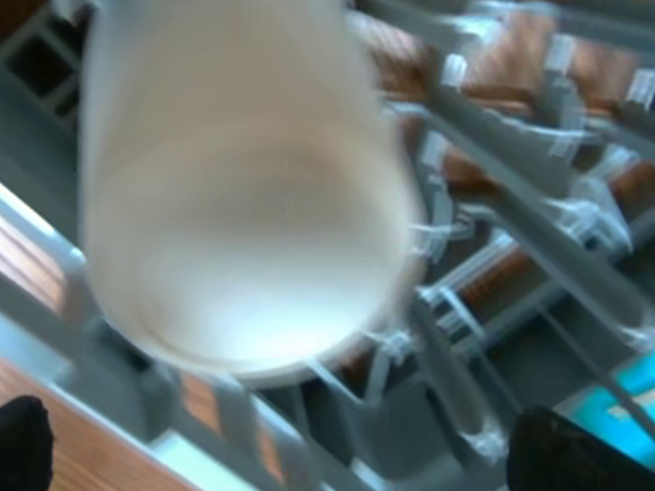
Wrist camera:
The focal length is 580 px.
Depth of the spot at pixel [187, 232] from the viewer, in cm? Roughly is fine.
Around 9 centimeters.

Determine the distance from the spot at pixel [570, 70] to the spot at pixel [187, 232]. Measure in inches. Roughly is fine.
Close to 7 inches.

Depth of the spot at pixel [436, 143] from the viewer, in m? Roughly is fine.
About 0.21 meters.

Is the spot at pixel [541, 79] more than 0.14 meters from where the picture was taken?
Yes

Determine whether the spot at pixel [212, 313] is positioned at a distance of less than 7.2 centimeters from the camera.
No

